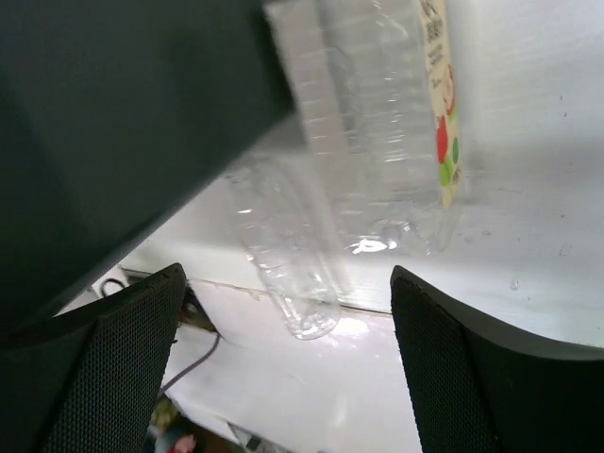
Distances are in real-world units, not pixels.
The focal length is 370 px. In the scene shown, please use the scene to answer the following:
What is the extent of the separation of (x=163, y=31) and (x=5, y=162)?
8.7 cm

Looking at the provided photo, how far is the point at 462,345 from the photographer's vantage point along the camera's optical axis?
0.082 m

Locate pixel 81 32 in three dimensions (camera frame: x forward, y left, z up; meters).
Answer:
(0.130, 0.079, 0.071)

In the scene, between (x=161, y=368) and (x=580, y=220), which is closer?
(x=161, y=368)

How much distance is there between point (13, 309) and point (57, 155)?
5.3cm

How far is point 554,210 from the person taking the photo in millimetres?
249

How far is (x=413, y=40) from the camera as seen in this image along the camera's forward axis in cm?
18.1

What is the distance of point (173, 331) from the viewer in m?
0.140

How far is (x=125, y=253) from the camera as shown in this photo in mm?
157

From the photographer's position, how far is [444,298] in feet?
0.352

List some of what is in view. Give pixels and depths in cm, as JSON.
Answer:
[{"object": "bin wall", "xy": [114, 124], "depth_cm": 14.4}, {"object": "pale-labelled bottle", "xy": [377, 124], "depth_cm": 21.2}]

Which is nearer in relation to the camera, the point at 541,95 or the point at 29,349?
the point at 29,349

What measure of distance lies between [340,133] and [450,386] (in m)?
0.168

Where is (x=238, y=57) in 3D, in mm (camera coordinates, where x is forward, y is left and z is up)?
(202, 35, 97)

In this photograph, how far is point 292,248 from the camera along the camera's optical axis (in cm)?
38.7

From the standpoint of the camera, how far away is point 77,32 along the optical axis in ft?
0.423

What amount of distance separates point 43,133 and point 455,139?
0.215 metres
